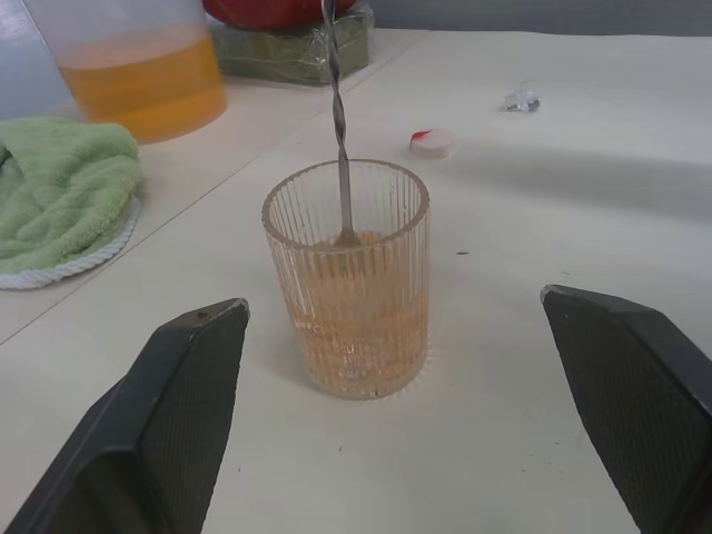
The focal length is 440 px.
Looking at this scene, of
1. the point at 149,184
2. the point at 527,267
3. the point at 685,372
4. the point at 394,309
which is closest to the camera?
the point at 685,372

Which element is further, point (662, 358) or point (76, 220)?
point (76, 220)

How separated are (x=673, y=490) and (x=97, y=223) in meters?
0.348

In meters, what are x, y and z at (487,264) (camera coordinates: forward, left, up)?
(0.274, -0.081, 0.001)

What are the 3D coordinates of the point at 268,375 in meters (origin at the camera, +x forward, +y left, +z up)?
(0.229, 0.046, -0.057)

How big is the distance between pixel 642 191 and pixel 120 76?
468 mm

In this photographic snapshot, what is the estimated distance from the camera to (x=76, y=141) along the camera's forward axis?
0.343m

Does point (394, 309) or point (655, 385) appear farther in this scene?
point (394, 309)

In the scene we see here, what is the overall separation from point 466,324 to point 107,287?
0.781 ft

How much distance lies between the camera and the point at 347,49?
1.825ft

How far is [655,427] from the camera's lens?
6.5cm

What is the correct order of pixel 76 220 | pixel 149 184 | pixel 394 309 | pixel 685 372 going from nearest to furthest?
pixel 685 372, pixel 394 309, pixel 76 220, pixel 149 184

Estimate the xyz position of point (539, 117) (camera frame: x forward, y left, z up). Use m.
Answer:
(0.419, -0.173, 0.142)

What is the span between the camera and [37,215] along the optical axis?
325mm

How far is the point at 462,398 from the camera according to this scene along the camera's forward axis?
0.207 metres

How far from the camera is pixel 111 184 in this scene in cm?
33.3

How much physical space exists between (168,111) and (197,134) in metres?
0.036

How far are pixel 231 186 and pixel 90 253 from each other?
0.405ft

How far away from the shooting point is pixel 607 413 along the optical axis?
0.077m

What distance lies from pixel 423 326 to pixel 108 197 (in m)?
0.257

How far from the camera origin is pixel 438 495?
0.570 ft

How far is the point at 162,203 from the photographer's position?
1.227 feet

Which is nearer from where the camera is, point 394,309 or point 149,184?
point 394,309
